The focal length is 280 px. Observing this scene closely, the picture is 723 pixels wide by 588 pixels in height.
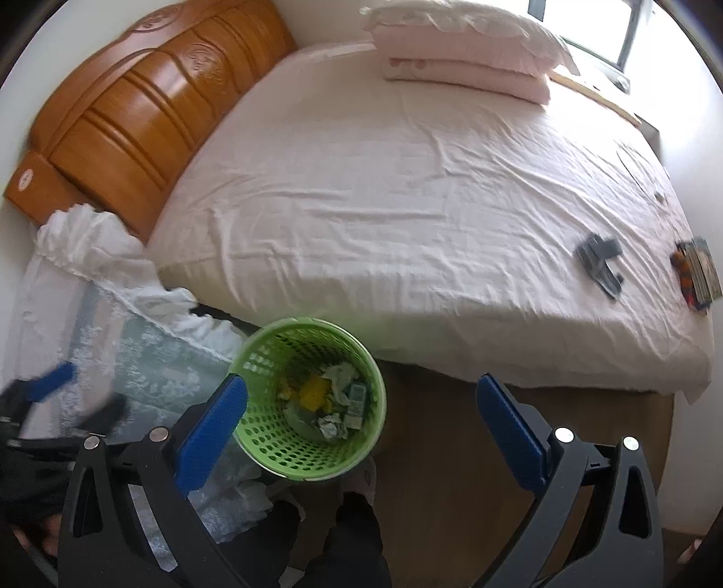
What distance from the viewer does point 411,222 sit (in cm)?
53.7

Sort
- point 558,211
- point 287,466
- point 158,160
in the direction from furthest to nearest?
point 158,160, point 558,211, point 287,466

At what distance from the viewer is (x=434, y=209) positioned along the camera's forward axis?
1.786 feet

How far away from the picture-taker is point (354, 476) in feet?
2.550

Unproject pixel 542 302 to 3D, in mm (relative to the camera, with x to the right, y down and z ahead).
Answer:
(330, 8, 430)

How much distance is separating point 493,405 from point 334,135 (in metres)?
0.768

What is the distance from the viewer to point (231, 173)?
660 mm

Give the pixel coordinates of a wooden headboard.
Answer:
(136,118)

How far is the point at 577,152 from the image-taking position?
591 millimetres

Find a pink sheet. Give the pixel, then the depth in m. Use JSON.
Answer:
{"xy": [407, 181], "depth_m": 0.581}

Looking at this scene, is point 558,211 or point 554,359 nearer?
point 554,359

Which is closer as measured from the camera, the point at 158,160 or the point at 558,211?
the point at 558,211

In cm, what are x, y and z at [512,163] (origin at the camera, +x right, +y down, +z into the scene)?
(38.7, -34.2, 57.7)

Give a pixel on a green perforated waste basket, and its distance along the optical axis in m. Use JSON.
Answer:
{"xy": [271, 434], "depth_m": 0.486}

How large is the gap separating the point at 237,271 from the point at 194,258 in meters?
0.136

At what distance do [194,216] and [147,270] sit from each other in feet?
1.310

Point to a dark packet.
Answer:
[698, 274]

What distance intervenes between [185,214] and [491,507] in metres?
1.356

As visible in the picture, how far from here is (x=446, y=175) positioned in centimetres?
57.8

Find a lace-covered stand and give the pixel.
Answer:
(68, 281)

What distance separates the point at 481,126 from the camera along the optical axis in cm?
64.4

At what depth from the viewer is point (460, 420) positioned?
833 mm
